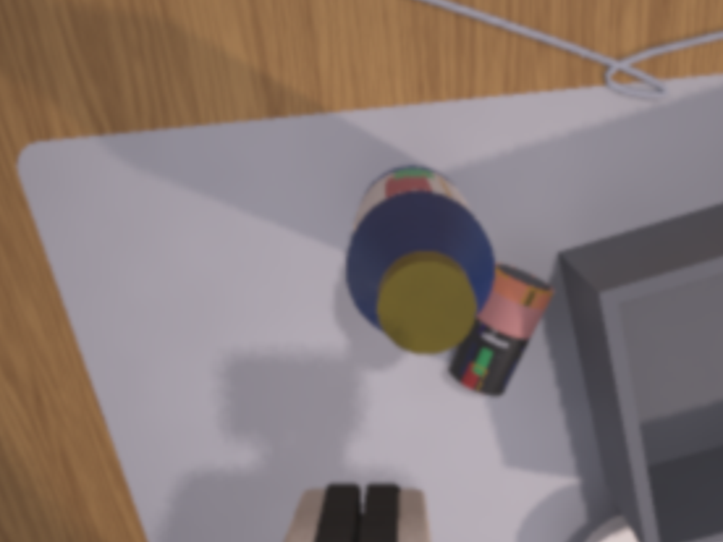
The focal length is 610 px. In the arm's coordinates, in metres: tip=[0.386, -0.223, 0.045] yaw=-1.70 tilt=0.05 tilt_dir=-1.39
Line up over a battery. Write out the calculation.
Battery: at (501, 331)
Where the gripper would land: (376, 319)
Offset right in the picture: about 0.059 m
Offset up in the picture: about -0.033 m
Picture right, in the arm's axes = (cos(yaw), sin(yaw)) = (cos(-1.70), sin(-1.70)) = (-0.129, -0.992)
Picture up, in the arm's axes = (-sin(yaw), cos(yaw)) = (0.992, -0.129)
Move = offset right * picture right + offset up * picture up = 0.059 * (-0.129, -0.992) + (-0.033) * (0.992, -0.129) = (-0.040, -0.054) m
Target = tip + move = (0.386, -0.223) + (-0.040, -0.054) = (0.346, -0.277) m
Length of the move = sqrt((-0.040)^2 + (-0.054)^2) = 0.067 m
Lined up already (within 0.02 m)? 0.067 >= 0.02, so no
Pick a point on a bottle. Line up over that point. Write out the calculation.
Bottle: at (420, 281)
Where the gripper would land: (376, 319)
Offset right in the picture: about 0.014 m
Offset up in the picture: about 0.023 m
Picture right, in the arm's axes = (cos(yaw), sin(yaw)) = (cos(-1.70), sin(-1.70)) = (-0.129, -0.992)
Picture up, in the arm's axes = (-sin(yaw), cos(yaw)) = (0.992, -0.129)
Move = offset right * picture right + offset up * picture up = 0.014 * (-0.129, -0.992) + 0.023 * (0.992, -0.129) = (0.021, -0.017) m
Target = tip + move = (0.386, -0.223) + (0.021, -0.017) = (0.407, -0.240) m
Length of the move = sqrt(0.021^2 + (-0.017)^2) = 0.027 m
Lined up already (within 0.02 m)? 0.027 >= 0.02, so no
